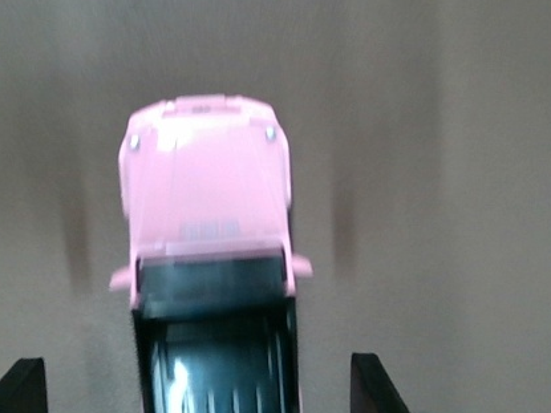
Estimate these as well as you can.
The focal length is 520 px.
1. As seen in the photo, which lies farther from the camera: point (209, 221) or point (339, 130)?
point (339, 130)
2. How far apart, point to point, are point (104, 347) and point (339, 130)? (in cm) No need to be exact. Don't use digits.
eleven centimetres
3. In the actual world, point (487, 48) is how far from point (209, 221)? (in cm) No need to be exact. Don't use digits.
eleven centimetres
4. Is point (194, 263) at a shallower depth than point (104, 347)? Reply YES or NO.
YES
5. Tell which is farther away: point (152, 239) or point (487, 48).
point (487, 48)
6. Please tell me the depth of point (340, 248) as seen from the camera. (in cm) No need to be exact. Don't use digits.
eighteen centimetres
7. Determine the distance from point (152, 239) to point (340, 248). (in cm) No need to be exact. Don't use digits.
eight centimetres
